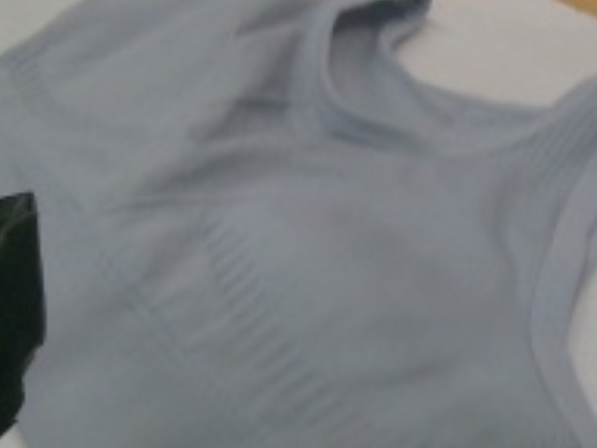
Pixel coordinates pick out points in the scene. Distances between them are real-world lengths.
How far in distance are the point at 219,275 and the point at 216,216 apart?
0.03 meters

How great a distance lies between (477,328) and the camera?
24.2 cm

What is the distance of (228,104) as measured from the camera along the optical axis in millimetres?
291

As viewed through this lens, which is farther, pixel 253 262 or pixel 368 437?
pixel 253 262

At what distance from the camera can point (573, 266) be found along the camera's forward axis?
0.896ft

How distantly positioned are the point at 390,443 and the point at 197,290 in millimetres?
84

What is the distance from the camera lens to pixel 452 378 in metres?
0.23

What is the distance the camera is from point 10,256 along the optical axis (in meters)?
0.08

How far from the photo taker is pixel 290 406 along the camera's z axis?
0.22m

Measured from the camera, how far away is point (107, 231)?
26.2cm

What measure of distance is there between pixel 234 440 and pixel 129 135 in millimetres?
142

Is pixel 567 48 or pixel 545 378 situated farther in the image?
pixel 567 48

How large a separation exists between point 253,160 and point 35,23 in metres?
0.21

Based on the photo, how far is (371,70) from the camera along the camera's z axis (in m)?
0.36

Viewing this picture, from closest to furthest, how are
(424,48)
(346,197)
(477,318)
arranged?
(477,318)
(346,197)
(424,48)

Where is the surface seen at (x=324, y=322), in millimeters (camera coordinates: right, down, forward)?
(9, 34, 240)

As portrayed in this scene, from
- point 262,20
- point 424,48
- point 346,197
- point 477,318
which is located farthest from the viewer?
point 424,48

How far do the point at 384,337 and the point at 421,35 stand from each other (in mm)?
241

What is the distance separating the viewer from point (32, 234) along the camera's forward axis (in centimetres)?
8.8

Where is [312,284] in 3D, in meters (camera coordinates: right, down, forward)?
(0.005, 0.022, 0.249)

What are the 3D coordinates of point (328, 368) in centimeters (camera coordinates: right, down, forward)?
(0.9, 4.8, 22.8)

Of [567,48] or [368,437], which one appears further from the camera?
[567,48]

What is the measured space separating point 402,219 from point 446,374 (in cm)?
7.2
